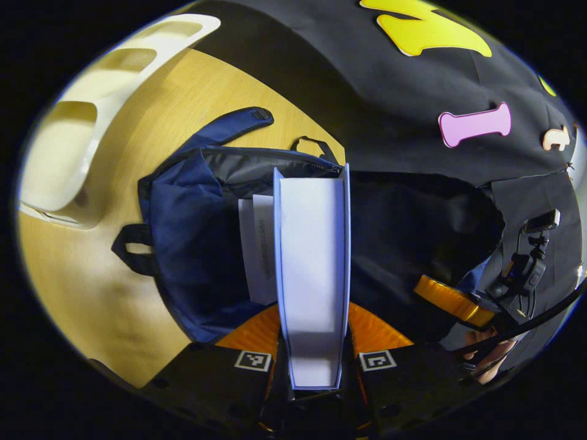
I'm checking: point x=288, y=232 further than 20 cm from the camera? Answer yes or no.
No
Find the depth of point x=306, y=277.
Its depth is about 9.4 cm.
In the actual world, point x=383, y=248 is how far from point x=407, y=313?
My estimate is 9.2 cm.
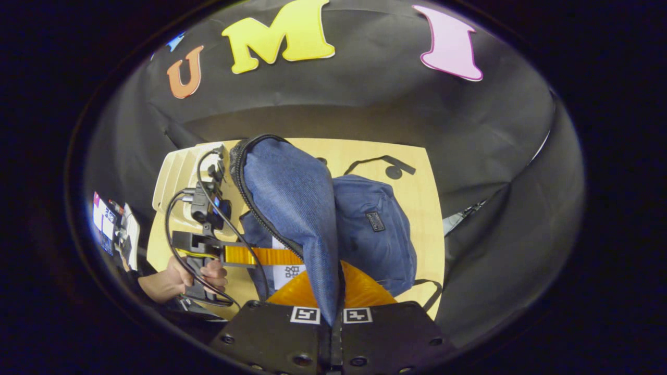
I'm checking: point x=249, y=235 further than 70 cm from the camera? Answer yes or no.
No
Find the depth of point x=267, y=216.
Its depth is about 11.3 cm.
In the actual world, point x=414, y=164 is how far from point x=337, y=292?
My estimate is 56.9 cm.
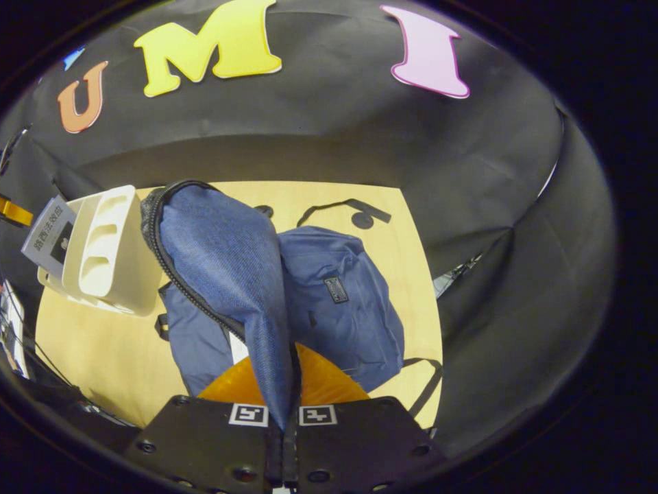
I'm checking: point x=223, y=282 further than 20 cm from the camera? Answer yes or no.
No
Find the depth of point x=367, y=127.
Its depth is about 44.7 cm.
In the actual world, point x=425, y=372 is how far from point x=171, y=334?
My estimate is 48.6 cm.
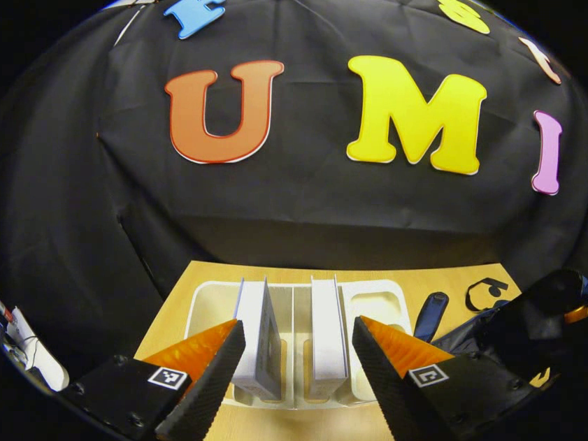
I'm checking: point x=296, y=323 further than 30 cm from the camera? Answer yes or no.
Yes
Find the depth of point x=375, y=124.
Its depth is about 36.0 cm.
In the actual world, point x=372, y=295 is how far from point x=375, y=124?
My estimate is 34.2 cm.
